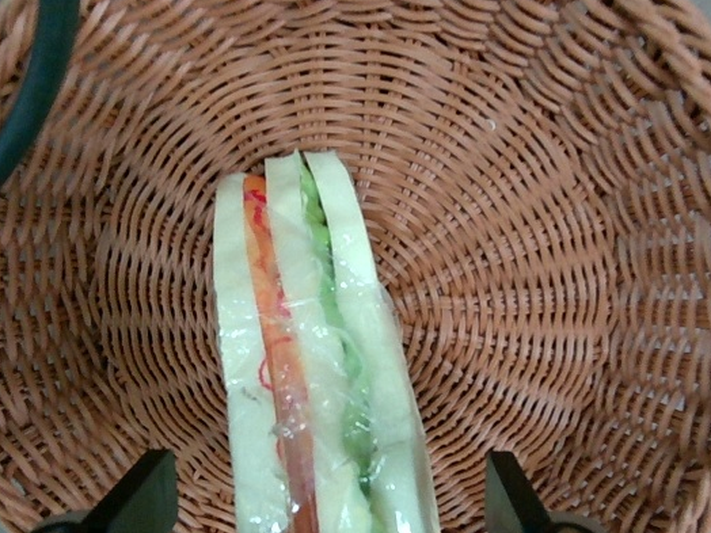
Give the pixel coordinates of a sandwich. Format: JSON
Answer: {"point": [323, 406]}
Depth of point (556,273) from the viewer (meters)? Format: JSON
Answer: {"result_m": 0.201}
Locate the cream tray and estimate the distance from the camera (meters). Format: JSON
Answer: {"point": null, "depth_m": null}
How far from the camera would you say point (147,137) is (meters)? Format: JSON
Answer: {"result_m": 0.211}
